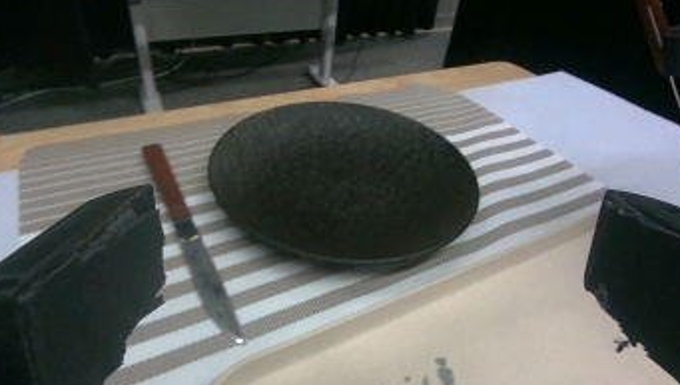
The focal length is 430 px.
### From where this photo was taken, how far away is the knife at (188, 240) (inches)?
11.2 inches

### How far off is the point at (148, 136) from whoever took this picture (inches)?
15.6 inches

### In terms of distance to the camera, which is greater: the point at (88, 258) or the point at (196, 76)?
the point at (196, 76)

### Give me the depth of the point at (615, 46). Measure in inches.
40.2 inches

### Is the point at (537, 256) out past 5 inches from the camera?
yes

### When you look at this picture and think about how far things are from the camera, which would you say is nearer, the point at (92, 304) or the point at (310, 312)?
the point at (92, 304)

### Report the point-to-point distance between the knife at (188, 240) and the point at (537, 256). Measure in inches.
9.6 inches

